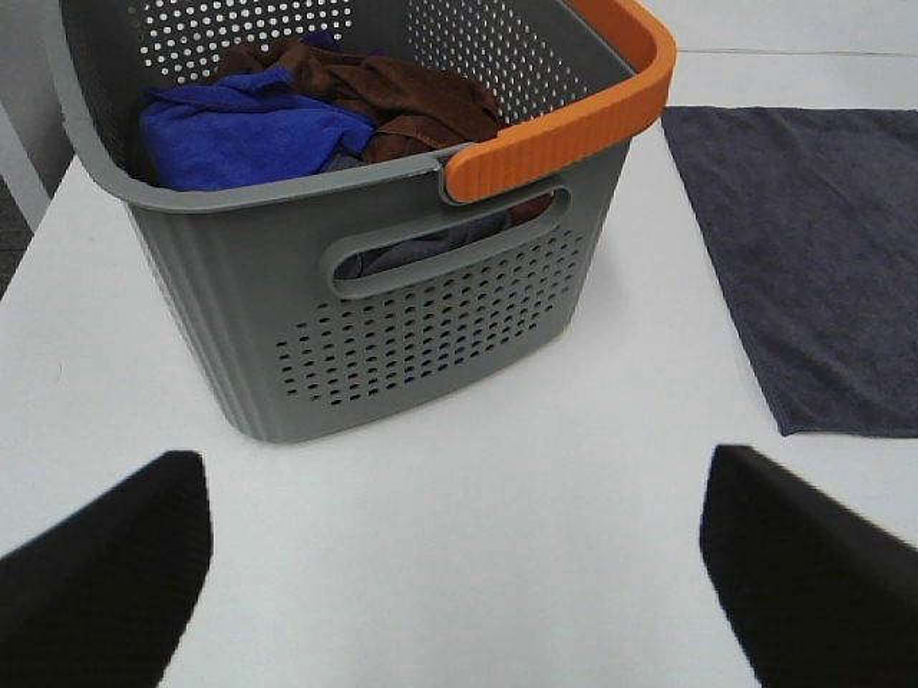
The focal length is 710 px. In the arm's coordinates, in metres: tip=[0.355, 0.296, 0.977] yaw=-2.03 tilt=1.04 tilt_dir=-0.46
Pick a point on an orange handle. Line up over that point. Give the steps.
Orange handle: pixel (527, 151)
Where the gripper would land: below the image
Gap right in the image ~ 0.030 m
Gap up in the image ~ 0.177 m
Image right, in the arm's axes = (cos(yaw), sin(yaw)) = (cos(-2.03), sin(-2.03)) = (-0.443, -0.896)
Image up, in the arm's axes = (-sin(yaw), cos(yaw)) = (0.896, -0.443)
Move = gap right * image right + gap up * image up = 0.030 * (-0.443, -0.896) + 0.177 * (0.896, -0.443) = (0.145, -0.105) m
New position = tip + move = (0.355, 0.296) + (0.145, -0.105) = (0.500, 0.191) m
Distance to move = sqrt(0.145**2 + (-0.105)**2) = 0.179 m
Lined up to begin with (within 0.02 m)? 0.179 >= 0.02, so no
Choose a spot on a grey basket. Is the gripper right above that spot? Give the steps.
Grey basket: pixel (307, 354)
Where the gripper would land: below the image
Gap right in the image ~ -0.065 m
Gap up in the image ~ 0.143 m
Image right, in the arm's axes = (cos(yaw), sin(yaw)) = (cos(-2.03), sin(-2.03)) = (-0.443, -0.896)
Image up, in the arm's axes = (-sin(yaw), cos(yaw)) = (0.896, -0.443)
Move = gap right * image right + gap up * image up = -0.065 * (-0.443, -0.896) + 0.143 * (0.896, -0.443) = (0.157, -0.005) m
New position = tip + move = (0.355, 0.296) + (0.157, -0.005) = (0.512, 0.291) m
Distance to move = sqrt(0.157**2 + (-0.005)**2) = 0.157 m
Lined up (within 0.02 m)? 0.157 >= 0.02, so no
